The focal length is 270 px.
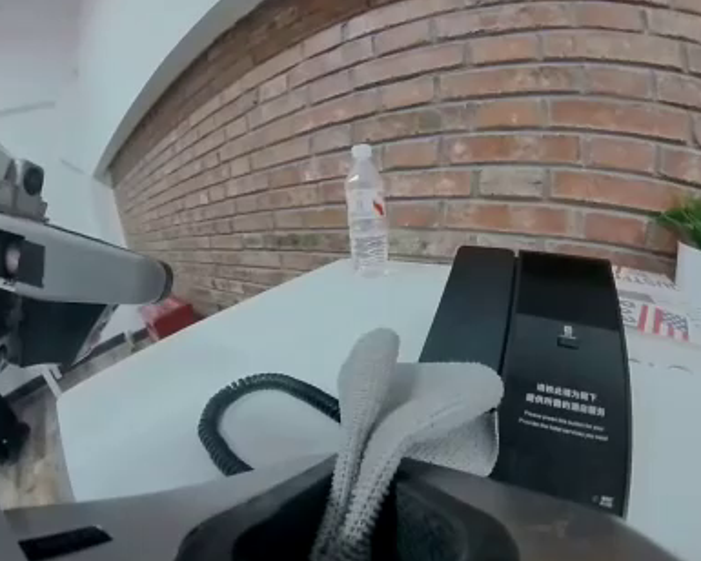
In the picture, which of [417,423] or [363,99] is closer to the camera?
[417,423]

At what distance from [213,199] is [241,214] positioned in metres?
0.179

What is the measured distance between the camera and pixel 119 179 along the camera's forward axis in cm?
163.5

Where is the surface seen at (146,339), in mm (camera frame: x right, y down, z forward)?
(-1817, 478, 2091)

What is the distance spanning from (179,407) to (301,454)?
133 millimetres

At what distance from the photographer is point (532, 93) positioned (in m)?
0.363

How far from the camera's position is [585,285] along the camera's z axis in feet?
0.505

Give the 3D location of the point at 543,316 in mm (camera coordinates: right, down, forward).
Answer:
(120, 19, 148)

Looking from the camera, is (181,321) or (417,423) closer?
(417,423)

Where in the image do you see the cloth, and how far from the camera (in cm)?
(388, 419), 9.2 cm

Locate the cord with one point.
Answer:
[213, 421]

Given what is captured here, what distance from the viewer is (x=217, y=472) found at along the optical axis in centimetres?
14.3

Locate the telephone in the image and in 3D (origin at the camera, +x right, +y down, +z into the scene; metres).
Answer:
[554, 374], at (0.109, 0.047, 0.120)

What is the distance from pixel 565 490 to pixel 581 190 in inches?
18.31

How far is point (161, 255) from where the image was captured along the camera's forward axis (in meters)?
1.476

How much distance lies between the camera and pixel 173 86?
917mm

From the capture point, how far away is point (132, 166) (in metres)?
1.404

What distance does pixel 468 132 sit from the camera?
443 millimetres

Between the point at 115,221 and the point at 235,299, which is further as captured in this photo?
the point at 115,221

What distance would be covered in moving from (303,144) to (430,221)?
14.63 inches
